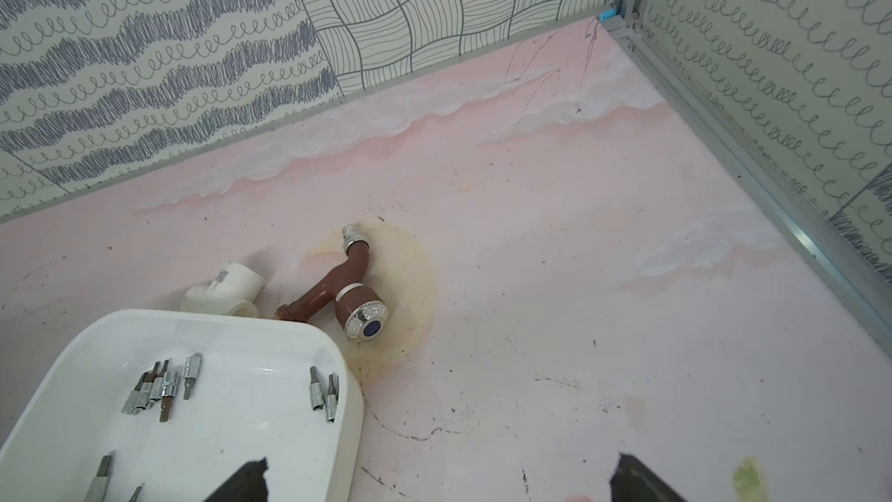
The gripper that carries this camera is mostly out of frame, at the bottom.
What lateral correction lines the TCP up with the brown tap at 352,295? (Unit: inches)
Answer: Left: 2.7 inches.
Are my finger tips less than 7 inches off from the white pipe elbow at 226,289?
Answer: No.
Forward distance along the tool axis, fingertips to the brown tap at 352,295? (Unit: inches)
Answer: 7.5 inches.
